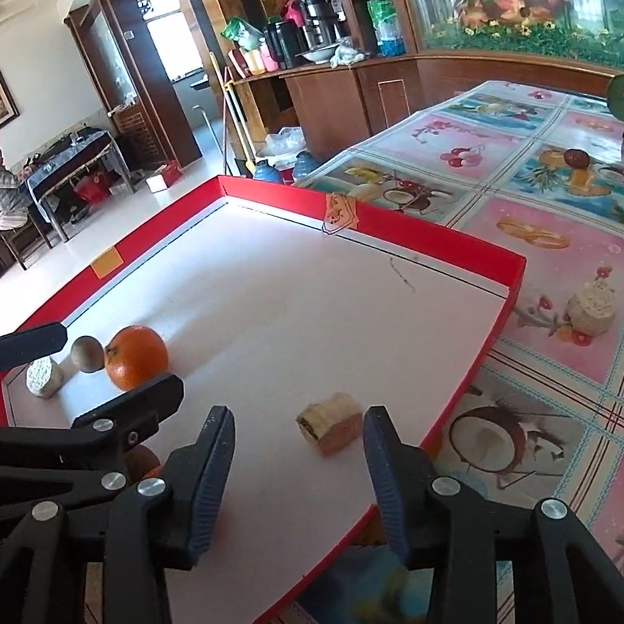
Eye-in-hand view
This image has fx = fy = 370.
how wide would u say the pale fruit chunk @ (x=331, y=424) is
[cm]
2.3 cm
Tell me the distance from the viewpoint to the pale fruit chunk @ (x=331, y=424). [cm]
12.9 cm
